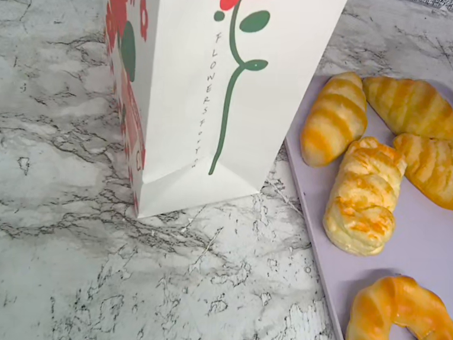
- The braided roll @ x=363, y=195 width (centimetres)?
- 5.9 centimetres
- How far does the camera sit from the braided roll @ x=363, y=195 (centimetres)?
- 35.2 centimetres
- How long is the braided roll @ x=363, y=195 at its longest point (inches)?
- 4.0 inches
